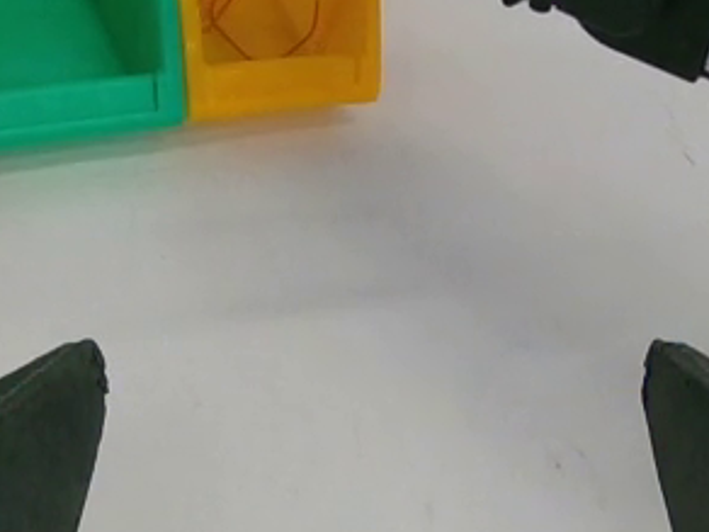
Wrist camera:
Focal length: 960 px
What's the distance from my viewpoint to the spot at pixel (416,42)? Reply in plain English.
Looking through the camera, the spot at pixel (416,42) is about 64.5 cm away.

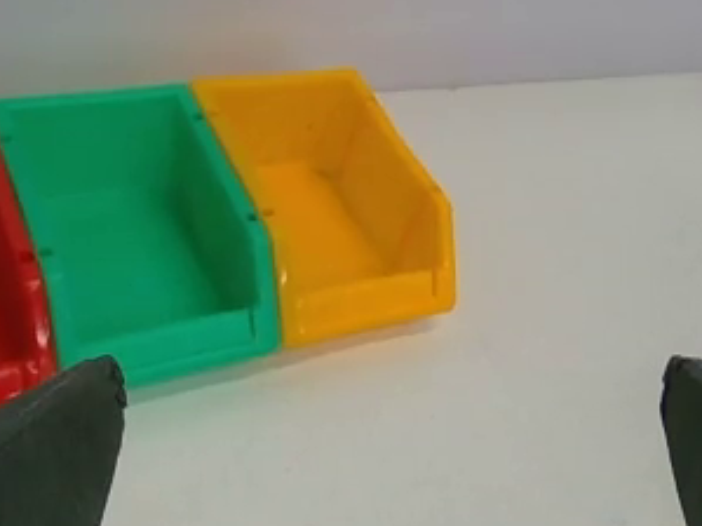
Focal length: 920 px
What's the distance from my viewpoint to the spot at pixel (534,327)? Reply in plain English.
Looking through the camera, the spot at pixel (534,327) is about 61.7 cm away.

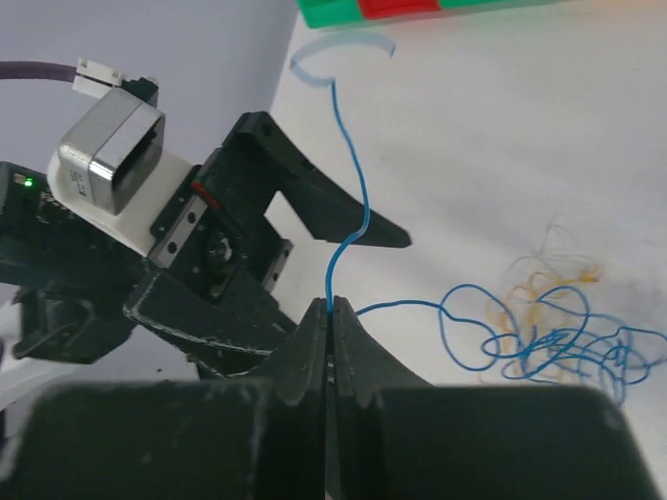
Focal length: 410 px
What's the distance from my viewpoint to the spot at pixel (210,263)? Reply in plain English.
Looking through the camera, the spot at pixel (210,263) is about 22.2 cm away.

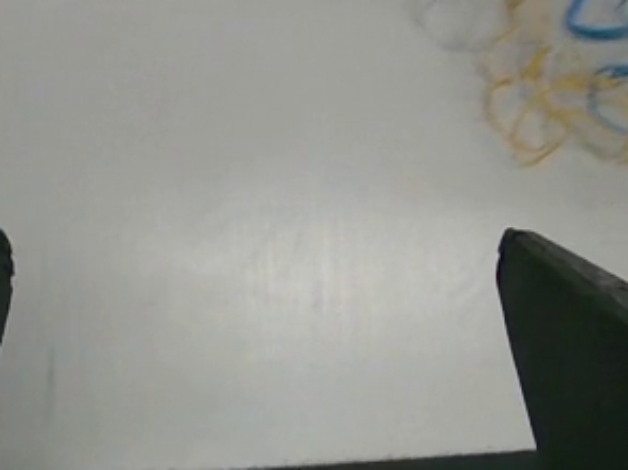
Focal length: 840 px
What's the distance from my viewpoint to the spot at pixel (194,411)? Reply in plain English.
Looking through the camera, the spot at pixel (194,411) is about 40.1 cm away.

